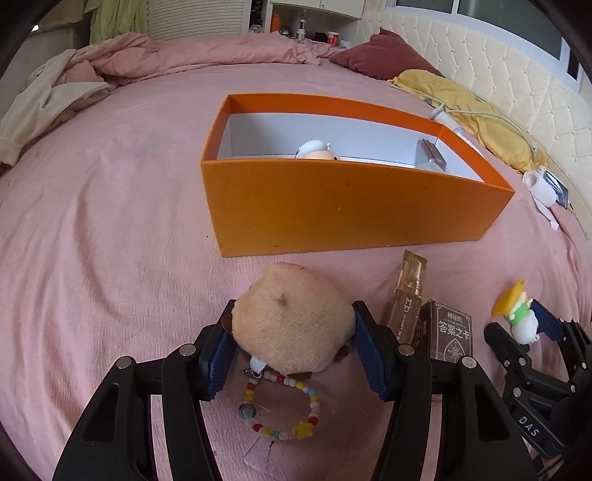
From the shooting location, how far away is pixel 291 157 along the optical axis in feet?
0.698

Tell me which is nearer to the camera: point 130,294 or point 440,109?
point 130,294

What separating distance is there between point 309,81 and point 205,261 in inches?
21.97

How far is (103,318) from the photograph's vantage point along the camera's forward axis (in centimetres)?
9.4

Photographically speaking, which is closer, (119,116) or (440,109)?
(119,116)

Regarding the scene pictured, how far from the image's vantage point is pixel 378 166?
9.5 cm

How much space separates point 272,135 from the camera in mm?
196

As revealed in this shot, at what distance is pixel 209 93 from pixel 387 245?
431 millimetres

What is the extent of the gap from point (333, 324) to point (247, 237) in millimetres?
65

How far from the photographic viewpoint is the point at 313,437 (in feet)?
0.256

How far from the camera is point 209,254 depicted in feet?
0.443

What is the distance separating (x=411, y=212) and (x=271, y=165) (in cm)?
8.9

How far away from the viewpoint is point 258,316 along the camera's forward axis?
8.9cm

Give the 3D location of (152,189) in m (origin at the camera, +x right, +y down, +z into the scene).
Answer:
(-0.123, -0.051, 0.166)

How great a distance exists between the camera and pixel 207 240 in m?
0.142

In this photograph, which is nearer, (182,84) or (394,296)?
(394,296)

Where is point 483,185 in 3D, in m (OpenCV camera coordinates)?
(0.130, -0.043, 0.111)

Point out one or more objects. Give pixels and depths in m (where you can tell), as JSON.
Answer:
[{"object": "perfume bottle", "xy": [409, 296], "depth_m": 0.114}, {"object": "bead keychain", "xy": [281, 411], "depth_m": 0.086}, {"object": "brown card box", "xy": [453, 331], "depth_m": 0.101}, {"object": "orange box", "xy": [355, 207], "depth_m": 0.116}, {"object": "maroon pillow", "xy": [381, 56]}, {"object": "tan plush toy", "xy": [292, 318], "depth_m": 0.088}]
